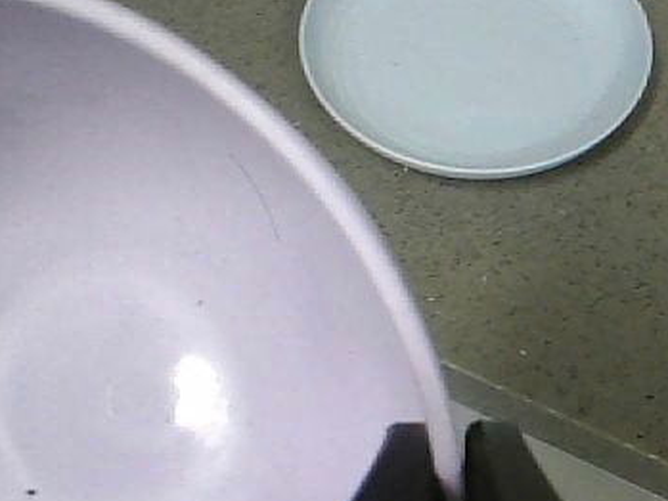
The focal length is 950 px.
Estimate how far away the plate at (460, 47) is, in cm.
60.0
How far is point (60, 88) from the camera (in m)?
0.142
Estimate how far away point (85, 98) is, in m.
0.143
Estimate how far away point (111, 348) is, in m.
0.167
